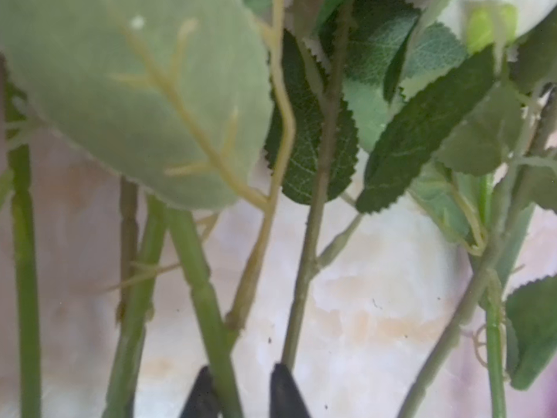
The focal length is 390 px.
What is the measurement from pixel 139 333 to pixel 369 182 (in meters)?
0.065

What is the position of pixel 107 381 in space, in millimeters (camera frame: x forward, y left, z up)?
(120, 52, -48)

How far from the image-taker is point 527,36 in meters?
0.127

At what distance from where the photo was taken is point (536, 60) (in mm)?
125

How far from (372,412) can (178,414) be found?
79 mm

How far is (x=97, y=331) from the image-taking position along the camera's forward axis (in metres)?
0.117

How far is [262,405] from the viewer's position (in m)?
0.146

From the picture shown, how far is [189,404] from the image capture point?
8.2 centimetres

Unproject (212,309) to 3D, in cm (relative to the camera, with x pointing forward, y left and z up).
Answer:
(8.0, 1.4, -1.8)

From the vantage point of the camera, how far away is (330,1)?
0.314ft

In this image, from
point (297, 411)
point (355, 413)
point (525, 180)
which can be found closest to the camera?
point (297, 411)

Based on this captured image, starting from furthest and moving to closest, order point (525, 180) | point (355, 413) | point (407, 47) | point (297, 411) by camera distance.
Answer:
point (355, 413)
point (525, 180)
point (407, 47)
point (297, 411)

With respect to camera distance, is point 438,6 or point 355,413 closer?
point 438,6

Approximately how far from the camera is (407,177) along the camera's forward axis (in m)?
0.088

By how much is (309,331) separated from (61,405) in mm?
83

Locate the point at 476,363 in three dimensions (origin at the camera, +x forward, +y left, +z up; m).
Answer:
(0.192, -0.086, -0.062)

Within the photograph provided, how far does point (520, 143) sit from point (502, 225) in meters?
0.025

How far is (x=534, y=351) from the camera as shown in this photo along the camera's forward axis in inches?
5.98

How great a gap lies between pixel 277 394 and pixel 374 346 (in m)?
0.089

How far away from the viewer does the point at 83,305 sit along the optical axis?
11.5 centimetres

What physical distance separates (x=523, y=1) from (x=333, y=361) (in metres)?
0.128

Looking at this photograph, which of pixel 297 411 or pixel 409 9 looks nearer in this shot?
pixel 297 411

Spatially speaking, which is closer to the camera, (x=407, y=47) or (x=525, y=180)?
(x=407, y=47)
